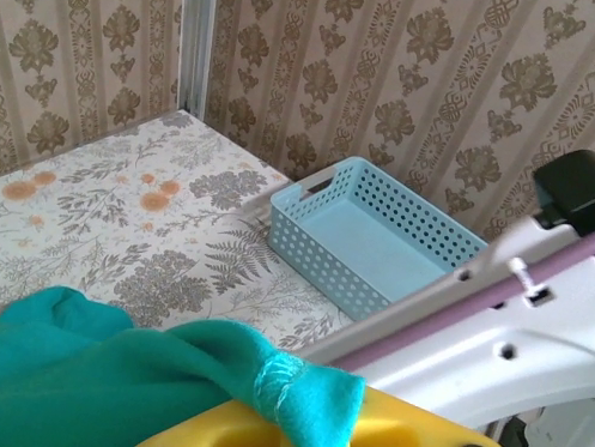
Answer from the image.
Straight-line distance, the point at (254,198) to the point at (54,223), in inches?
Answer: About 11.3 inches, straight-line.
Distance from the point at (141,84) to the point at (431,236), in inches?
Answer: 21.9 inches or so.
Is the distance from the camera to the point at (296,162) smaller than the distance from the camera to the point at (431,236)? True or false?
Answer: False.
